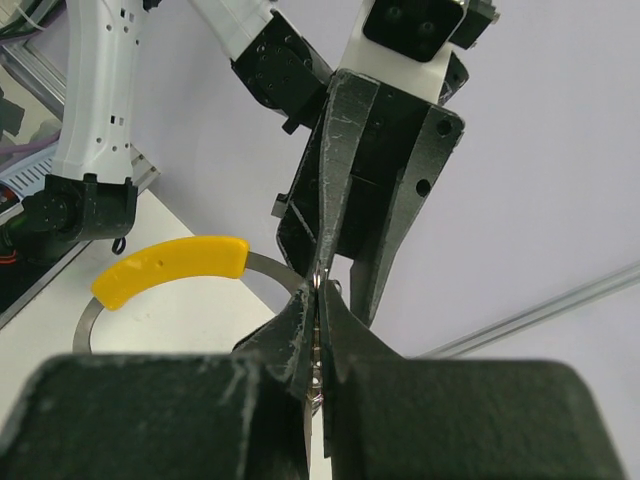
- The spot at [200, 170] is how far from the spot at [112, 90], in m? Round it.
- 0.34 meters
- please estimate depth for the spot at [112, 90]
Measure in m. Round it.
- 0.39 meters
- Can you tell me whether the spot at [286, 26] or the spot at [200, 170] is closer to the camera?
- the spot at [286, 26]
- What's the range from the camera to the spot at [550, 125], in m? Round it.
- 0.65 meters
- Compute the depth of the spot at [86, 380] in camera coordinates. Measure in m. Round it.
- 0.03 meters
